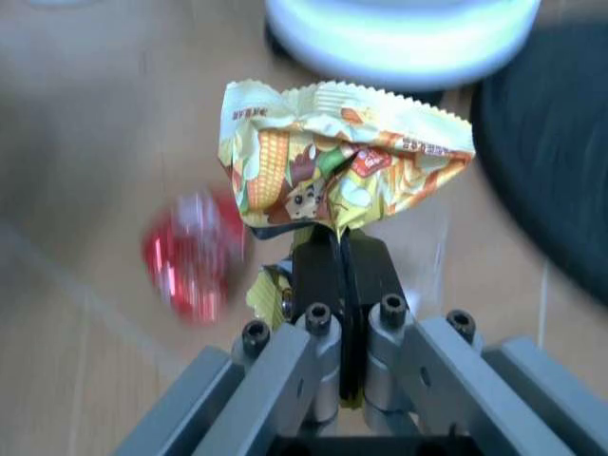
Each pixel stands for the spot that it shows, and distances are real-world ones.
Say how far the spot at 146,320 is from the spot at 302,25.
329 mm.
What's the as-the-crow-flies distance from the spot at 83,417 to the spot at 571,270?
491 mm.
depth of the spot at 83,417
299 mm.
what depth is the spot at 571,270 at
299 mm.
